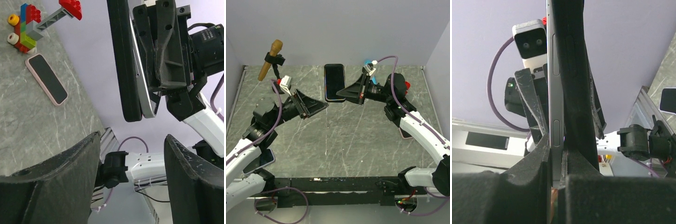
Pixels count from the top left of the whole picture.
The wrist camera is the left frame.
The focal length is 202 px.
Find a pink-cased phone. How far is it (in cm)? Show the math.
Location: (46, 79)
Opposite edges: (31, 57), (63, 102)
Apparent size = √((63 - 31)² + (102 - 57)²) = 55 px
Physical size ≈ 15.2 cm
Distance from the camera = focal length × physical size / apparent size = 202 × 15.2 / 55 = 55.8 cm
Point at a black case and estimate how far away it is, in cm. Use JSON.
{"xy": [126, 60], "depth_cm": 12.6}
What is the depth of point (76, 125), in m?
0.661
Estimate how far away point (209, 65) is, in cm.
31.6
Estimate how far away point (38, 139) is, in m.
0.497
